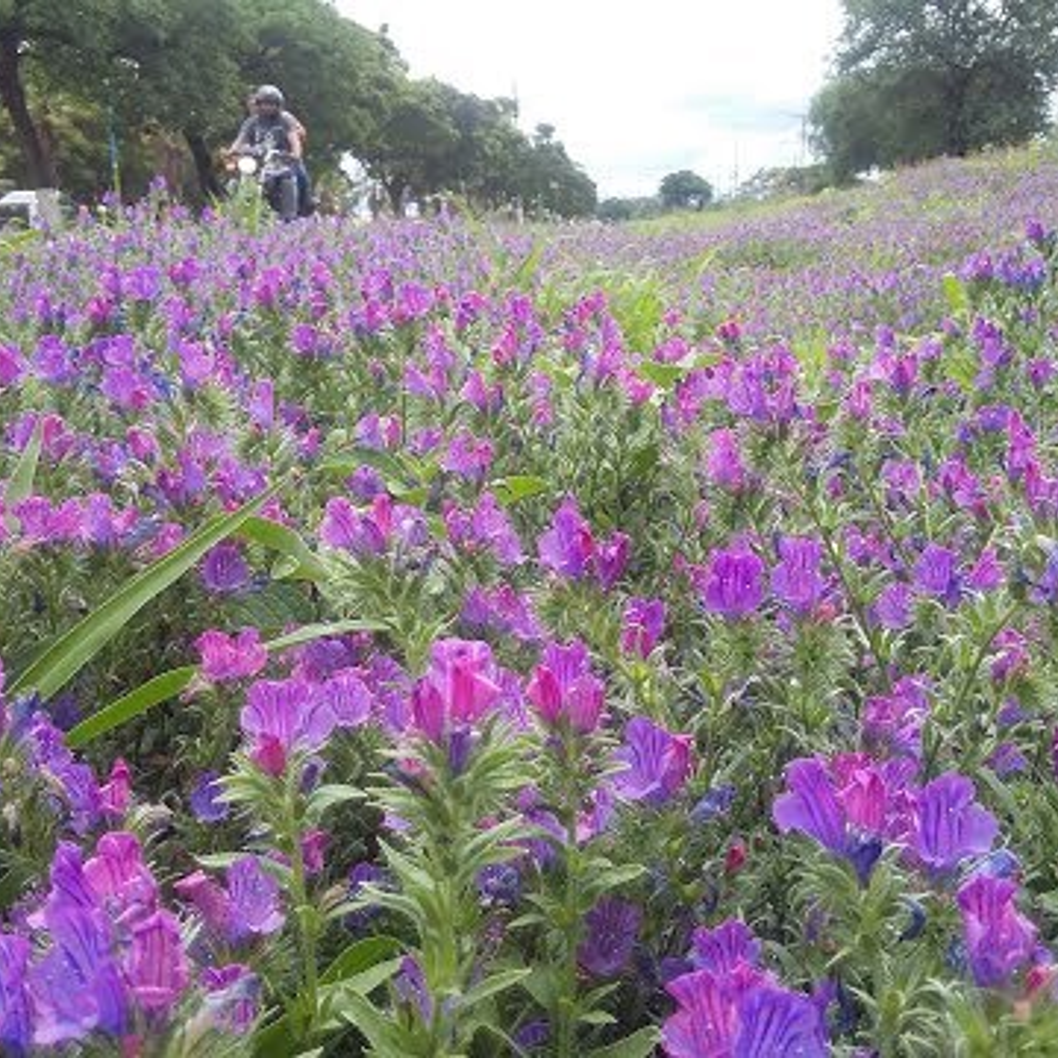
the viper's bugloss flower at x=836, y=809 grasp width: 2.1 cm
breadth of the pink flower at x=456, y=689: 1.6 cm
